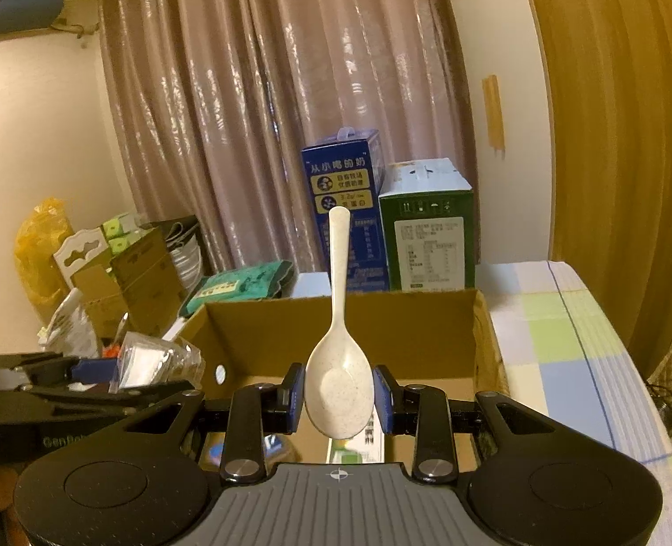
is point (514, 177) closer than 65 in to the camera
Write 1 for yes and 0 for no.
1

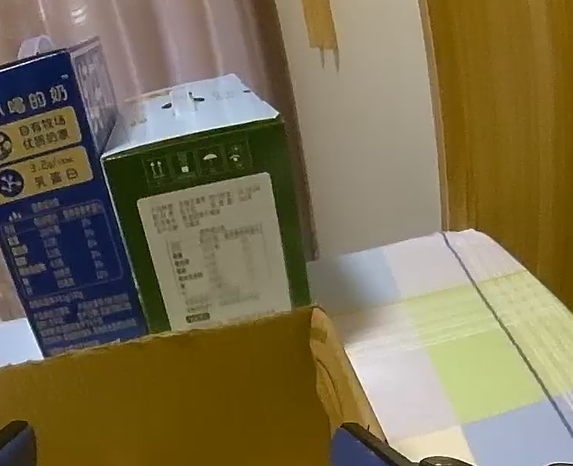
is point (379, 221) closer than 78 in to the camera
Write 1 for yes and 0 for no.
1

